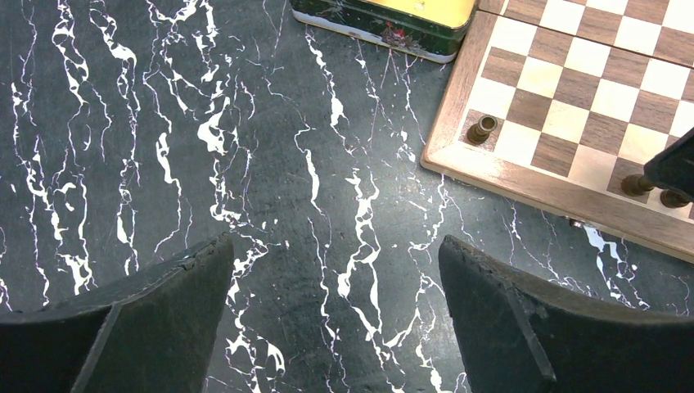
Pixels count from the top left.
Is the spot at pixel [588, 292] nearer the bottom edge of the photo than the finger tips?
Yes
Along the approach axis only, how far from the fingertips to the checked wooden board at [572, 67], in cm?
19.1
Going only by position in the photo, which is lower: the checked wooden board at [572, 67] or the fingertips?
The fingertips
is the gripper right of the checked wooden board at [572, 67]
No
